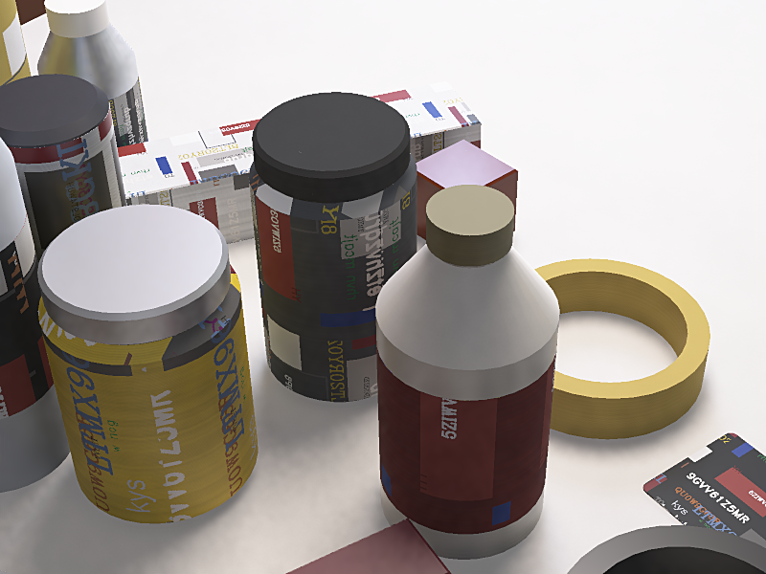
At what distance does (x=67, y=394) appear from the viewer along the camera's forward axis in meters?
0.487

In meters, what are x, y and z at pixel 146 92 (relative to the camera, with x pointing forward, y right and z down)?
(0.791, -0.143, -0.118)

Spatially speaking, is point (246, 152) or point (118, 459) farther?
point (246, 152)

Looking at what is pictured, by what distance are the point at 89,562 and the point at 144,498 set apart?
3.3 cm

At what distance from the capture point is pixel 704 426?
0.561 meters

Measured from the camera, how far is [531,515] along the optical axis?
0.510 meters

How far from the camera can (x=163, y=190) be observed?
636 millimetres

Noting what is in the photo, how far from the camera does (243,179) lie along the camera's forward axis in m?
0.649

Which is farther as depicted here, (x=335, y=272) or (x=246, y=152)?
(x=246, y=152)

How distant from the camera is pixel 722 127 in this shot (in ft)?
2.455

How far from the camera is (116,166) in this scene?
53.8 cm

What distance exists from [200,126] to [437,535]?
344 millimetres

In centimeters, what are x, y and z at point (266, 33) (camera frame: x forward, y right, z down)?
(84.7, -7.6, -16.5)

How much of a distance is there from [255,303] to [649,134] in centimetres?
26.0

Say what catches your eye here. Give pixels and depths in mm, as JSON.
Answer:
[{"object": "bottle", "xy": [465, 380], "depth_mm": 447}]

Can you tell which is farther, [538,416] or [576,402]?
[576,402]

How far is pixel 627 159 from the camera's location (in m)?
0.724

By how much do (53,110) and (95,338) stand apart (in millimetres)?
108
